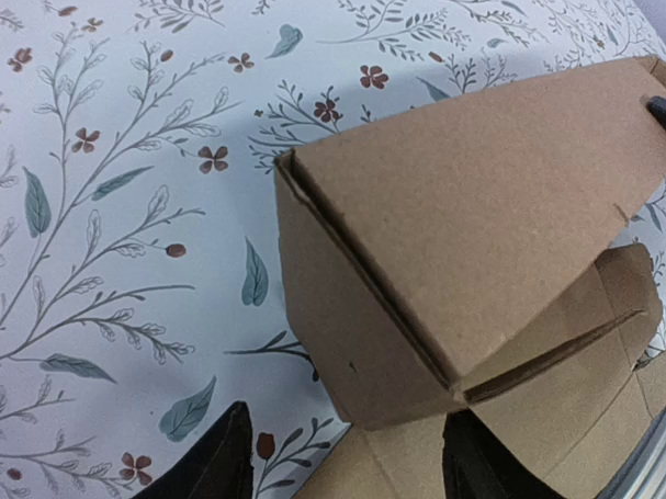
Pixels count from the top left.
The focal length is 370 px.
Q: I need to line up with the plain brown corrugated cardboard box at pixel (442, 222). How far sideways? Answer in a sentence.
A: Taken left-right from the claw, the plain brown corrugated cardboard box at pixel (442, 222) is located 1.6 cm right.
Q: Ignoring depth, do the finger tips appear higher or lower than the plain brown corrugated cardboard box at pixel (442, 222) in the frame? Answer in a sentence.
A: In the frame, the finger tips appear lower than the plain brown corrugated cardboard box at pixel (442, 222).
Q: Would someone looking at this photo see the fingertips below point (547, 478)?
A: No.
